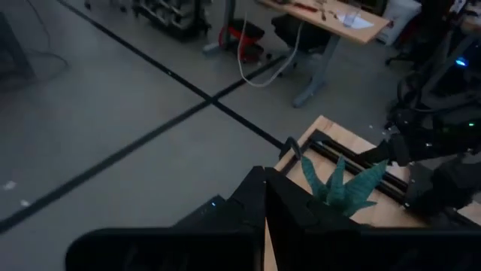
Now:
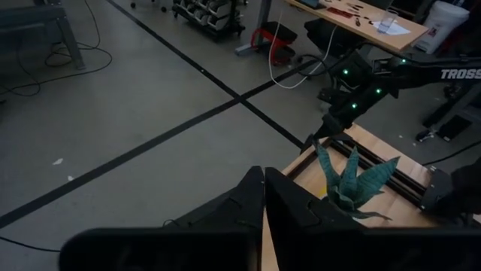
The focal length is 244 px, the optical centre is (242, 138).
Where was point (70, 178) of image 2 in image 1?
[24, 203]
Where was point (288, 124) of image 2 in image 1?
[262, 123]
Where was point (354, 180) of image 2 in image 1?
[341, 189]
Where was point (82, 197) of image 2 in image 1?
[41, 224]
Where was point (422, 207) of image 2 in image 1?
[406, 204]
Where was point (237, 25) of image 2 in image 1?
[202, 24]
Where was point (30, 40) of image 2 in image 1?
out of view
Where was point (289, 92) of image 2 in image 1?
[261, 90]
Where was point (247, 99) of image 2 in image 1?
[219, 100]
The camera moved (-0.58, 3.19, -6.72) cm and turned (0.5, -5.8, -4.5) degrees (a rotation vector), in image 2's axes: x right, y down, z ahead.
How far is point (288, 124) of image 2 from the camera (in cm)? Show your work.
In image 1: (262, 123)
Lens distortion: small
Without the rotation = (262, 123) rotated by (-0.5, 5.8, 4.5) degrees = (288, 128)
Shift in y = 128 − 124 = 4 px, too small to triangulate
Estimated depth ≈ 219.3 cm
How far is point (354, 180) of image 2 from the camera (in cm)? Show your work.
In image 1: (341, 189)
Lens distortion: small
Without the rotation = (341, 189) rotated by (-0.5, 5.8, 4.5) degrees = (367, 203)
Shift in y = 203 − 180 = 23 px
Pixels from centre = 203 − 138 = 65 px
Depth = (focal length × move down − pixels from centre × move ahead) ÷ shift = (244 × 3.19 − 65 × (-6.72)) ÷ 23 = (778.36 − (-436.8)) ÷ 23 = 1215.16 ÷ 23 = 52.8 cm
